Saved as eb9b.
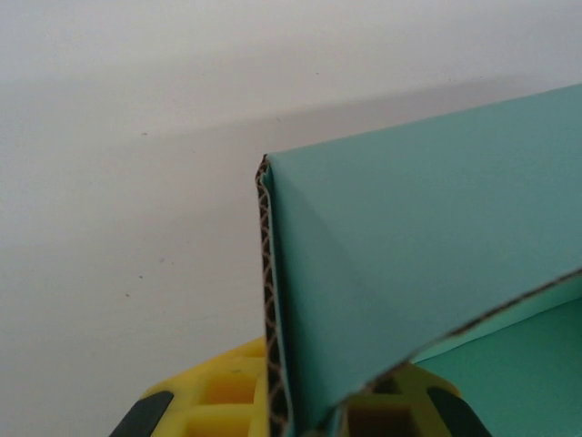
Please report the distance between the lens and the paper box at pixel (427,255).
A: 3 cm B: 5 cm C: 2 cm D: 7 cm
D
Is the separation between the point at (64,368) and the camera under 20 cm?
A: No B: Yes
B
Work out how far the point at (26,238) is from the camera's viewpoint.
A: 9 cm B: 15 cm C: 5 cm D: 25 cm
B
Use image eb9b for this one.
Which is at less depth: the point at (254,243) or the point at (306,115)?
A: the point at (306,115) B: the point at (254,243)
B
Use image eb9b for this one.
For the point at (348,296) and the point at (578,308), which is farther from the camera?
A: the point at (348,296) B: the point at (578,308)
B
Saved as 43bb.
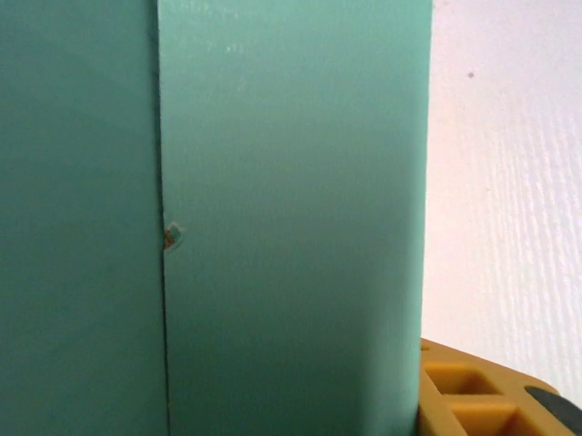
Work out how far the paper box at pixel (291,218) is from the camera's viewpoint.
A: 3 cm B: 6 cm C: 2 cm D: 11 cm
B
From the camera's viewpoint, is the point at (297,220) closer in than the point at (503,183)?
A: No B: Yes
B
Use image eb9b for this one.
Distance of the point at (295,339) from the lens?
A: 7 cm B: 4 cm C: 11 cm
A
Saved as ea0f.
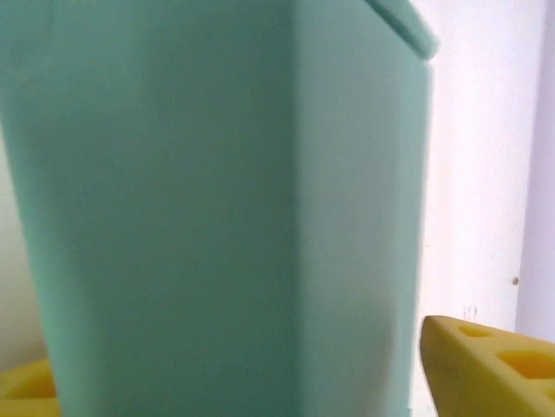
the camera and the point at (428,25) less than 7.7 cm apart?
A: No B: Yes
A
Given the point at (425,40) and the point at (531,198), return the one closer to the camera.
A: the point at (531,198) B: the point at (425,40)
B
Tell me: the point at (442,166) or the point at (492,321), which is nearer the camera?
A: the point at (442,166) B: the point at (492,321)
A
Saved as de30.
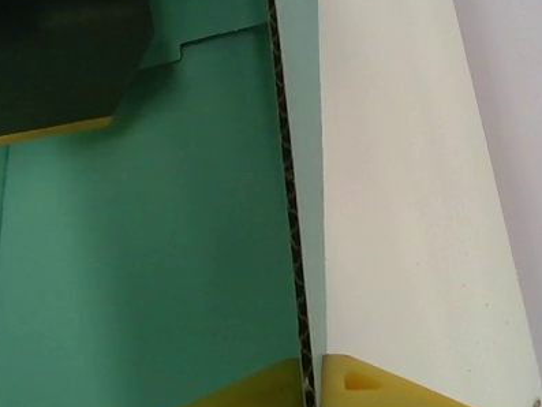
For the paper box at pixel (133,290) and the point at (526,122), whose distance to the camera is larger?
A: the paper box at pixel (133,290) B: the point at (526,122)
B
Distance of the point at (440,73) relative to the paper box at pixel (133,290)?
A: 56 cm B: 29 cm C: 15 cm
B
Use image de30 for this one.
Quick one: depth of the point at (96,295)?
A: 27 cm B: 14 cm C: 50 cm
B
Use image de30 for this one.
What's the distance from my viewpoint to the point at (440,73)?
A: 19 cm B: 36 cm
B
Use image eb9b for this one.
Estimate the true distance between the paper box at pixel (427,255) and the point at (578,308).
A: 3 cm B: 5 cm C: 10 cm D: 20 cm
C
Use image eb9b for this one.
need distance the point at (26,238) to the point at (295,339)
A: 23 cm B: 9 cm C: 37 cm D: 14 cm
D
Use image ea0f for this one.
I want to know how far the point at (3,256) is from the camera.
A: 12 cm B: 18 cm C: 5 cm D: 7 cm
D
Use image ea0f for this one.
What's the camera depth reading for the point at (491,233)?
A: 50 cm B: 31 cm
B
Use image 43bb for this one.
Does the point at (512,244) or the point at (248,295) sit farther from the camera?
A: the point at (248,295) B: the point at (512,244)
B
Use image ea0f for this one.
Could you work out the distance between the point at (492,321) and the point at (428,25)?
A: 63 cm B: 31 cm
B
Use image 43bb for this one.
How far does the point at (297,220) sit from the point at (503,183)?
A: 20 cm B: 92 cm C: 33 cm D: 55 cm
A
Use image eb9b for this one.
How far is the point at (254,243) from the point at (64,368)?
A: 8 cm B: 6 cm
A
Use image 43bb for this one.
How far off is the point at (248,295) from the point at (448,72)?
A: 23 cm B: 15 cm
A
